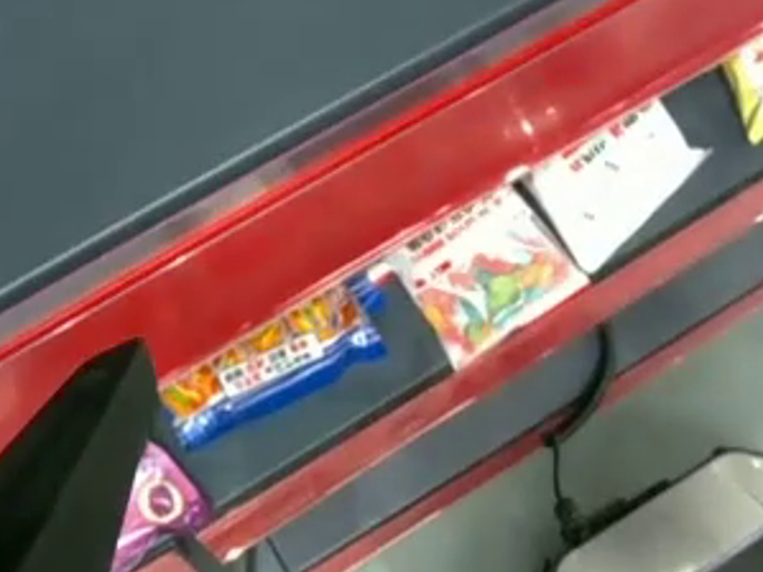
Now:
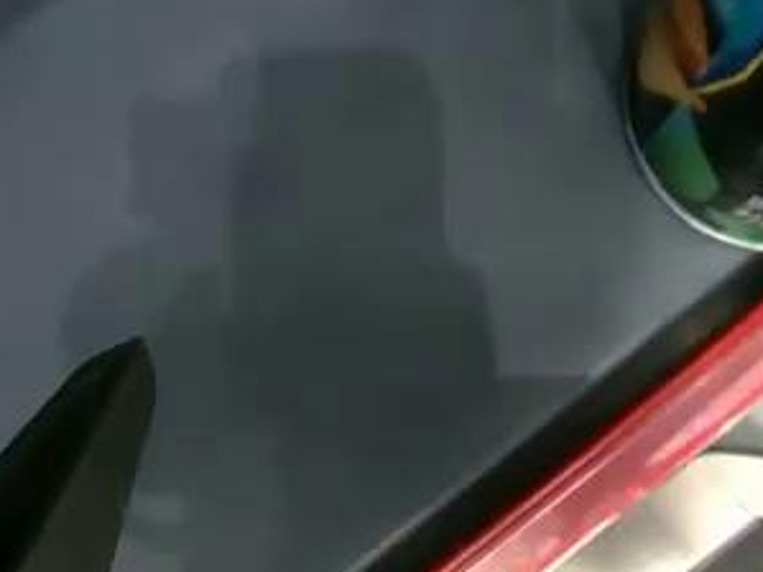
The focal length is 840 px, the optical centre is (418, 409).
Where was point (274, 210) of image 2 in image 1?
out of view
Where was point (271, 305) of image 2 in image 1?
out of view
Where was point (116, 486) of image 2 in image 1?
on the gripper
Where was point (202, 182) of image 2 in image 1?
out of view
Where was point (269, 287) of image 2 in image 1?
out of view
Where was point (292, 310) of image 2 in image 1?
out of view
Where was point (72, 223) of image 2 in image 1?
out of view
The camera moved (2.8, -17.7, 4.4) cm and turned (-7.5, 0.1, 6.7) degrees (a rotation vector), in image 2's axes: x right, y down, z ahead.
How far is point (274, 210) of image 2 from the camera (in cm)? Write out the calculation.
Same point in image 1: out of view, so can't triangulate
Estimated depth: about 17.6 cm
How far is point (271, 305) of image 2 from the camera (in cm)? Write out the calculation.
Same point in image 1: out of view, so can't triangulate
Estimated depth: about 17.5 cm
